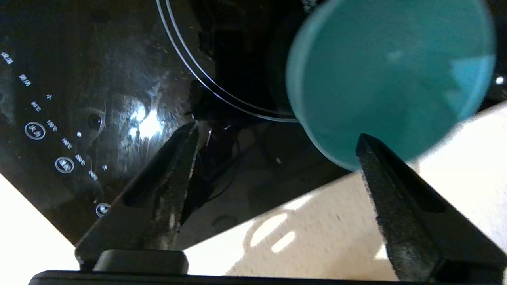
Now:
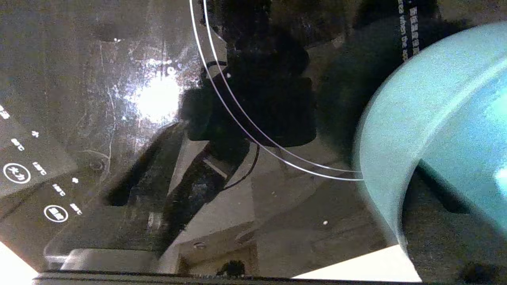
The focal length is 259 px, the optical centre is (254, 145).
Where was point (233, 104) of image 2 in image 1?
[193, 65]
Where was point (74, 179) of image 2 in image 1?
[78, 133]
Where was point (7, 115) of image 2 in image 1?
[28, 83]
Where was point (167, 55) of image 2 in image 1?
[142, 30]
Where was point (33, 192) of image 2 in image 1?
[46, 146]
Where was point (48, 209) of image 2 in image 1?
[58, 161]
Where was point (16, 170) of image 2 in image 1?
[34, 128]
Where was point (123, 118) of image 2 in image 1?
[114, 80]
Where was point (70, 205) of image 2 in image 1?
[75, 156]
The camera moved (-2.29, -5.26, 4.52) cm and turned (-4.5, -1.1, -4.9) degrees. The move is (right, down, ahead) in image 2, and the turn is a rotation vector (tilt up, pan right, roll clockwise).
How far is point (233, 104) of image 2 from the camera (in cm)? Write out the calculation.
In image 1: (193, 65)
Lens distortion: small
With the camera's turn undone = (193, 65) rotated by (4.5, 1.1, 4.9) degrees = (205, 38)
Disparity in y = 38 − 104 = -66 px
Pixels from centre = 38 − 145 = -107 px
Depth = (focal length × move down − pixels from centre × move ahead) / disparity = (259 × (-5.26) − (-107) × 4.52) / (-66) = (-1362.34 − (-483.64)) / (-66) = -878.7 / (-66) = 13.3 cm
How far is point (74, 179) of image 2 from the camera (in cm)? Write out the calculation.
In image 1: (78, 133)
Lens distortion: small
With the camera's turn undone = (78, 133) rotated by (4.5, 1.1, 4.9) degrees = (86, 98)
Disparity in y = 98 − 179 = -81 px
Pixels from centre = 98 − 145 = -47 px
Depth = (focal length × move down − pixels from centre × move ahead) / disparity = (259 × (-5.26) − (-47) × 4.52) / (-81) = (-1362.34 − (-212.44)) / (-81) = -1149.9 / (-81) = 14.2 cm
